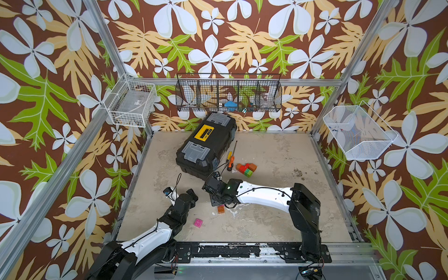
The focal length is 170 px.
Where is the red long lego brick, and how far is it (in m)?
(243, 168), 1.024 m
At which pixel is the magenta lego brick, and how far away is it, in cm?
(198, 222), 82.5 cm
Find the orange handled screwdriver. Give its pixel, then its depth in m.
(231, 161), 1.057 m
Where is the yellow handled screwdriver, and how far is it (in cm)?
(229, 154), 109.2 cm
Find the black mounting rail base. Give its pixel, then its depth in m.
(289, 253), 0.754 m
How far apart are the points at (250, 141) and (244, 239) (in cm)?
61.5
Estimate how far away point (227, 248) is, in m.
0.776
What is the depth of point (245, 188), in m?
0.571
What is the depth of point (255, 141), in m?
1.179
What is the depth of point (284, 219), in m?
0.858
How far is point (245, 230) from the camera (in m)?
0.823
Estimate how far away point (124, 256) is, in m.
0.455
